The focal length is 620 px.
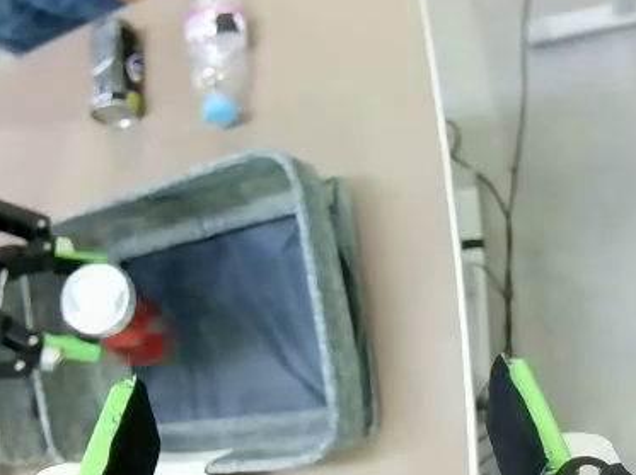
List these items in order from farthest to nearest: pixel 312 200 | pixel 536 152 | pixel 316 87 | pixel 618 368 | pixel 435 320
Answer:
pixel 536 152, pixel 618 368, pixel 316 87, pixel 435 320, pixel 312 200

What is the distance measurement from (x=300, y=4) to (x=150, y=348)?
0.351 meters

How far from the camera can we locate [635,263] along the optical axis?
1.194 m

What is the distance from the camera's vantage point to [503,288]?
4.254ft

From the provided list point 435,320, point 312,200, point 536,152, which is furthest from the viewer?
point 536,152

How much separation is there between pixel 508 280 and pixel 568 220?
0.183 meters

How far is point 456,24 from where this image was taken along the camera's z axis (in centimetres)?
144.7

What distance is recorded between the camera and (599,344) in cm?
119.4

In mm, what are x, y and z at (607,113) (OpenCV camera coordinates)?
(645, -276, 1267)

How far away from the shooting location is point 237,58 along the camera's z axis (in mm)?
578

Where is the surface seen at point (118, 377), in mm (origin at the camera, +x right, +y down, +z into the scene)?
(-191, 134, 567)

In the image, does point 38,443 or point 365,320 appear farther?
point 38,443

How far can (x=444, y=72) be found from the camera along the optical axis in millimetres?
1439

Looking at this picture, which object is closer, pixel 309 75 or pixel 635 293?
pixel 309 75

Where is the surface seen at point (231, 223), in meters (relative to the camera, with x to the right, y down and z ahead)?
(-0.076, -0.012, 0.543)

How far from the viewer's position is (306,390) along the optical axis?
0.499 meters

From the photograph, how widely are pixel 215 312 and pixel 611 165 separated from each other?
3.396ft

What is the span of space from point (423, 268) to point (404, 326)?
4.8 cm

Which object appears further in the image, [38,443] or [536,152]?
[536,152]

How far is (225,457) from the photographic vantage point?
17.31 inches

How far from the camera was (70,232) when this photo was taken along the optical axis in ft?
1.753

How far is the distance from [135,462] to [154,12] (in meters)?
0.632

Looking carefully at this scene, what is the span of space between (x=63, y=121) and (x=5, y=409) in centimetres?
33.9
